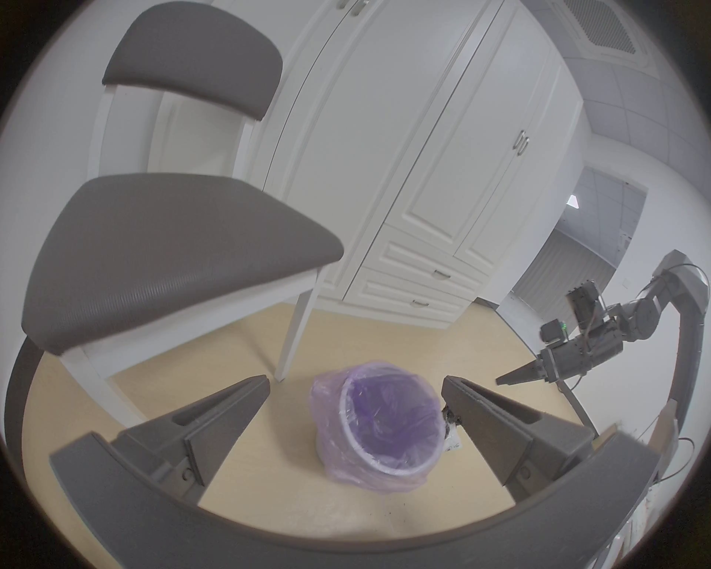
The distance between the lens and the spot at (407,192) is 23.5 inches.
Between the spot at (377,409) and the spot at (383,313), the one closer to the camera is the spot at (377,409).
Between the spot at (222,151) and the spot at (345,262), the greater distance from the camera belongs to the spot at (345,262).
